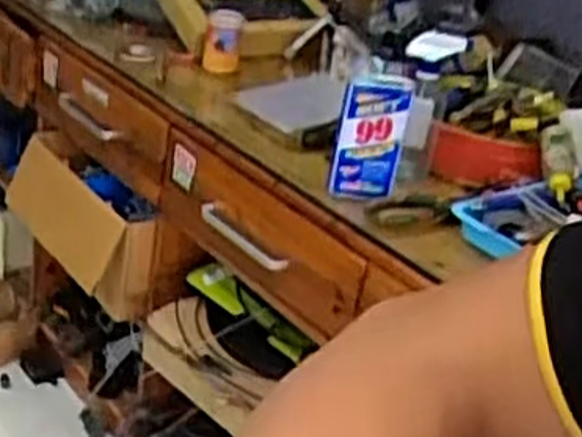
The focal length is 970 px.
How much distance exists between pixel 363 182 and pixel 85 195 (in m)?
0.60

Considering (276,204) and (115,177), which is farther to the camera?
(115,177)

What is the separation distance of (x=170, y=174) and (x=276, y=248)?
0.834 feet

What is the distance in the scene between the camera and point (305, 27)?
1991 millimetres

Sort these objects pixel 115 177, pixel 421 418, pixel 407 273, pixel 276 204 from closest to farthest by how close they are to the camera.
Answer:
pixel 421 418
pixel 407 273
pixel 276 204
pixel 115 177

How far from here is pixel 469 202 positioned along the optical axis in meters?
1.40

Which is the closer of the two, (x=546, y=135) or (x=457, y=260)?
(x=457, y=260)

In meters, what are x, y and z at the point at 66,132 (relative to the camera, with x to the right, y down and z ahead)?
(-0.480, -0.186, 2.055)

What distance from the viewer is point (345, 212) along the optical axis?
146.1cm

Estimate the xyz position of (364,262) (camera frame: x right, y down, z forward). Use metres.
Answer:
(0.096, 0.059, 1.315)

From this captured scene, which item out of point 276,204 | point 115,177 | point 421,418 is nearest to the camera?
point 421,418

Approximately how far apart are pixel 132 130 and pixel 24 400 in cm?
71.3

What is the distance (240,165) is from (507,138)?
405 millimetres

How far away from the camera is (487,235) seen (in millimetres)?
1345

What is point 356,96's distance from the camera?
4.608 ft

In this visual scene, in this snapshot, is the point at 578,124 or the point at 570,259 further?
the point at 578,124

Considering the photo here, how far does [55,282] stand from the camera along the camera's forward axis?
2263 millimetres

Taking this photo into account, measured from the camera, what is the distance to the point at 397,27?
6.952 ft

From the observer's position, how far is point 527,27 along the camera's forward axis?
2.09 metres

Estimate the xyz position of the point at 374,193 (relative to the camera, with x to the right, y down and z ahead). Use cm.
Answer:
(12.1, -3.7, 148.1)

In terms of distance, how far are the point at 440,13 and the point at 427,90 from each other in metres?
0.69

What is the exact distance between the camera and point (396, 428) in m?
0.33

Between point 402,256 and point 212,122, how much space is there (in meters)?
0.49
